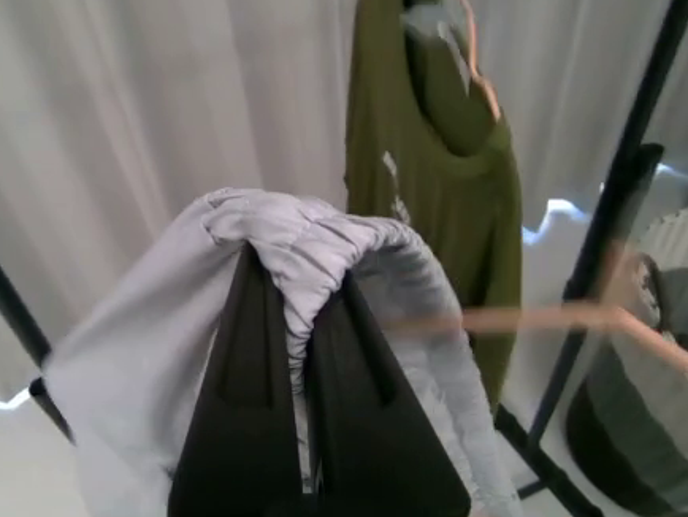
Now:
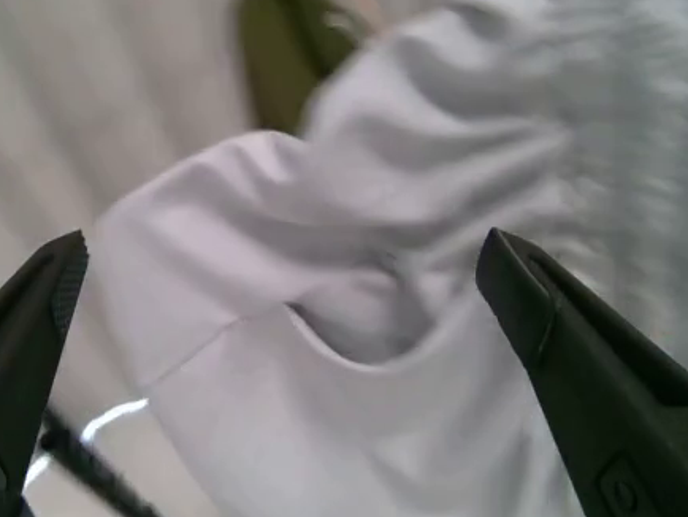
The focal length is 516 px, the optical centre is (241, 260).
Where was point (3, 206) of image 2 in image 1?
[68, 129]
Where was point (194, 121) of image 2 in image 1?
[278, 89]
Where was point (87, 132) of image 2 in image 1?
[168, 75]
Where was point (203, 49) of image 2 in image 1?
[307, 17]
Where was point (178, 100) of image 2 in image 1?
[267, 64]
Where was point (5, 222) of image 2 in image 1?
[66, 145]
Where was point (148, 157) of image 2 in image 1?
[221, 115]
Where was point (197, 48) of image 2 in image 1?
[301, 14]
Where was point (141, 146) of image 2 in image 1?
[218, 102]
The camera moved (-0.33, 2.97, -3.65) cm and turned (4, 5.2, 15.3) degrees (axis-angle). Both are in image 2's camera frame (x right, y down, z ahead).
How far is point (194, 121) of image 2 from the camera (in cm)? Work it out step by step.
Same point in image 1: (278, 89)
Lens distortion: small
Corrected for the turn = (278, 89) rotated by (-4, -5.2, -15.3) degrees = (191, 130)
Disparity in y = 130 - 121 = 9 px, too small to triangulate
Depth ≈ 117.3 cm
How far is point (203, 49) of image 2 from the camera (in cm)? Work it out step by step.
Same point in image 1: (307, 17)
Lens distortion: small
Corrected for the turn = (307, 17) rotated by (-4, -5.2, -15.3) degrees = (200, 57)
Disparity in y = 57 - 49 = 8 px, too small to triangulate
Depth ≈ 110.7 cm
